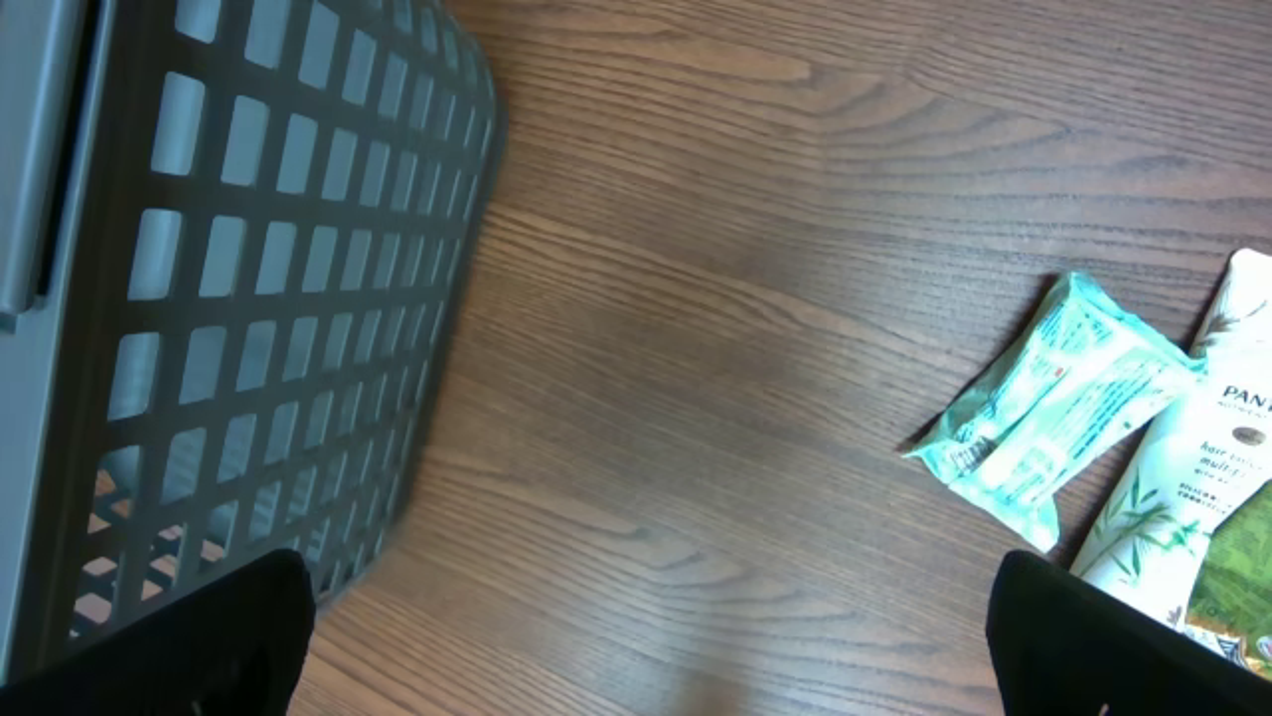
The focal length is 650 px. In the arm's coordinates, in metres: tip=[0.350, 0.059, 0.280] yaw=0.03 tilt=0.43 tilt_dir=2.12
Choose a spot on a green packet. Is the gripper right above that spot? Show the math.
Green packet: pixel (1229, 605)
Where the gripper would land: (749, 378)
Offset right in the image: about 0.229 m
Offset up in the image: about -0.098 m
Image right, in the arm's axes = (cos(yaw), sin(yaw)) = (cos(0.03), sin(0.03)) = (1.000, 0.030)
Image up, in the arm's axes = (-sin(yaw), cos(yaw)) = (-0.030, 1.000)
Move = offset right * image right + offset up * image up = 0.229 * (1.000, 0.030) + (-0.098) * (-0.030, 1.000) = (0.232, -0.091) m
New position = tip + move = (0.350, 0.059) + (0.232, -0.091) = (0.582, -0.032) m
Length of the move = sqrt(0.232^2 + (-0.091)^2) = 0.249 m
Lined up (within 0.02 m)? 0.249 >= 0.02, so no
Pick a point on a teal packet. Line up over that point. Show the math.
Teal packet: pixel (1094, 370)
Where the gripper would land: (749, 378)
Offset right in the image: about 0.164 m
Offset up in the image: about 0.012 m
Image right, in the arm's axes = (cos(yaw), sin(yaw)) = (cos(0.03), sin(0.03)) = (1.000, 0.030)
Image up, in the arm's axes = (-sin(yaw), cos(yaw)) = (-0.030, 1.000)
Move = offset right * image right + offset up * image up = 0.164 * (1.000, 0.030) + 0.012 * (-0.030, 1.000) = (0.164, 0.017) m
New position = tip + move = (0.350, 0.059) + (0.164, 0.017) = (0.514, 0.076) m
Length of the move = sqrt(0.164^2 + 0.017^2) = 0.165 m
Lined up before the move (within 0.02 m)? 0.165 >= 0.02, so no
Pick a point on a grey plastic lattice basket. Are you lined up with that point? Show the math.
Grey plastic lattice basket: pixel (271, 156)
Where the gripper would land: (749, 378)
Offset right in the image: about -0.139 m
Offset up in the image: about 0.088 m
Image right, in the arm's axes = (cos(yaw), sin(yaw)) = (cos(0.03), sin(0.03)) = (1.000, 0.030)
Image up, in the arm's axes = (-sin(yaw), cos(yaw)) = (-0.030, 1.000)
Move = offset right * image right + offset up * image up = -0.139 * (1.000, 0.030) + 0.088 * (-0.030, 1.000) = (-0.142, 0.084) m
New position = tip + move = (0.350, 0.059) + (-0.142, 0.084) = (0.208, 0.143) m
Length of the move = sqrt((-0.142)^2 + 0.084^2) = 0.165 m
Lined up (within 0.02 m)? 0.165 >= 0.02, so no
